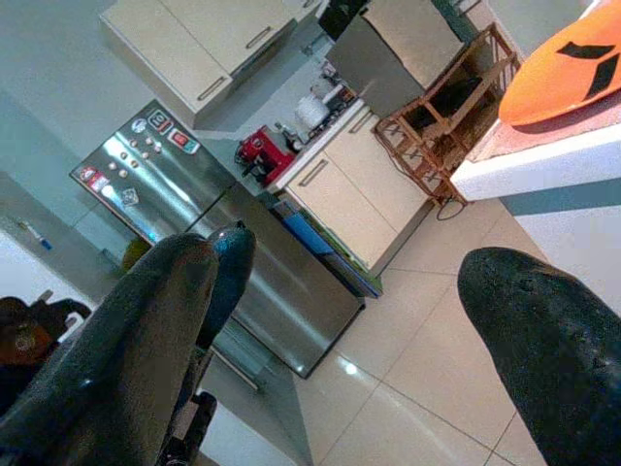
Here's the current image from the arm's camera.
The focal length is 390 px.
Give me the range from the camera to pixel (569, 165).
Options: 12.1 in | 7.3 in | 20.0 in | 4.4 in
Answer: 12.1 in
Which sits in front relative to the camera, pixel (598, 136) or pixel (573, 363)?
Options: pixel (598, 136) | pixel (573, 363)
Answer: pixel (573, 363)
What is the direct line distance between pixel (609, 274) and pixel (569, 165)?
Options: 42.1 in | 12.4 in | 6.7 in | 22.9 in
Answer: 6.7 in
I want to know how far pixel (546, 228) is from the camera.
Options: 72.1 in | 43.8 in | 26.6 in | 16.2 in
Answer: 16.2 in
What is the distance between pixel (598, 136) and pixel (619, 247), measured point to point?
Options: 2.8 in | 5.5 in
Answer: 5.5 in
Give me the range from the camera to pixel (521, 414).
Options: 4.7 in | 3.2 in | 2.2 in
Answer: 3.2 in
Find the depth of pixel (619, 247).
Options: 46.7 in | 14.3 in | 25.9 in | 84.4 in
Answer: 14.3 in
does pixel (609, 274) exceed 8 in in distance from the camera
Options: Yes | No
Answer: Yes
